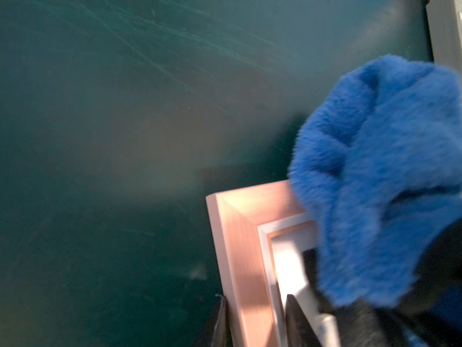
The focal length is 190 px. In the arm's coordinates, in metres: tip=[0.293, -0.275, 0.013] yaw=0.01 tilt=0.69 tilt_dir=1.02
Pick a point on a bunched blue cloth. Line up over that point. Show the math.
Bunched blue cloth: pixel (381, 180)
Going straight down, the gripper lands at: (257, 289)
Gap right in the image ≈ 0.024 m
Gap up in the image ≈ 0.047 m
Image right, in the arm's axes = (cos(yaw), sin(yaw)) = (cos(0.01), sin(0.01)) = (1.000, 0.010)
Image up, in the arm's axes = (-sin(yaw), cos(yaw)) = (-0.010, 1.000)
Move = gap right * image right + gap up * image up = 0.024 * (1.000, 0.010) + 0.047 * (-0.010, 1.000) = (0.024, 0.047) m
Goal = tip + move = (0.293, -0.275) + (0.024, 0.047) = (0.317, -0.228) m
Length of the move = sqrt(0.024^2 + 0.047^2) = 0.053 m
Already lined up (within 0.02 m)? 0.053 >= 0.02, so no
